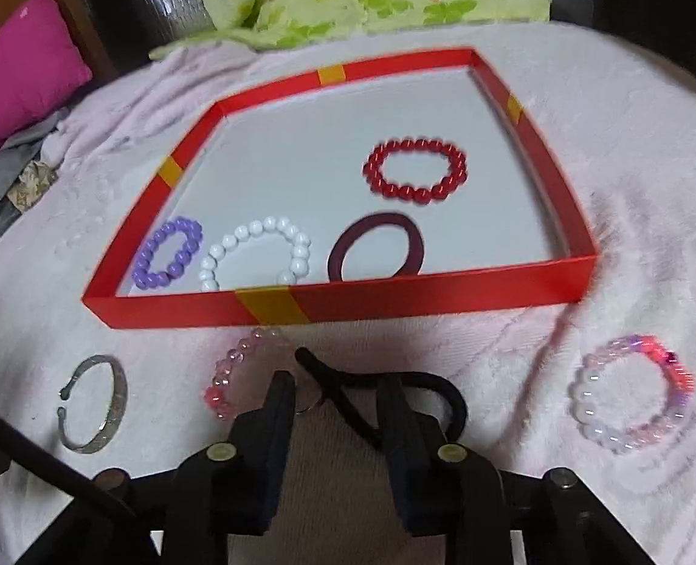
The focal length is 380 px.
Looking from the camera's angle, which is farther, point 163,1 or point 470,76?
point 163,1

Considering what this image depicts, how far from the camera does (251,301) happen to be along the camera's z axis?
156mm

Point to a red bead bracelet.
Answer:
(417, 172)

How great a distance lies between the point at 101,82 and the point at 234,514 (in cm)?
105.6

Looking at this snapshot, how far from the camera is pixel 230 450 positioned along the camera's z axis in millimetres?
76

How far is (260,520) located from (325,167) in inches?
8.60

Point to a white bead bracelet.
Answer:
(259,251)

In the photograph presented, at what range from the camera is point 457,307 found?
15.1 centimetres

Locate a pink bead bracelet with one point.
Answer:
(234, 373)

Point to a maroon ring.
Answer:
(377,251)

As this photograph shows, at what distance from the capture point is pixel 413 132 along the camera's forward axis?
0.25 m

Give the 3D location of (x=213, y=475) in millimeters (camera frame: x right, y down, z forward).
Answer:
(-28, 41, 68)

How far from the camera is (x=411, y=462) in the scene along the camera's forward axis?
76mm

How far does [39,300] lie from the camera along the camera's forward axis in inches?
10.31

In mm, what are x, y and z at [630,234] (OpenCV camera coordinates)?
(155, -26, 160)

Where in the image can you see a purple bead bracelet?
(167, 251)

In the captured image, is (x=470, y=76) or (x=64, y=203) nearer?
(x=470, y=76)

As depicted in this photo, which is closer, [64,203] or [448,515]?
[448,515]

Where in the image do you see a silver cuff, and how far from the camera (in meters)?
[94,403], 0.173 meters

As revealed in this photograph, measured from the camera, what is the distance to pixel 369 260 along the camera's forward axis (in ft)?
0.59

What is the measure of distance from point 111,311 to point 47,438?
3.95 inches

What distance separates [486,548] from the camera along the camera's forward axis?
1.98 inches

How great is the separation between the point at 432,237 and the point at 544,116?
16.9 centimetres
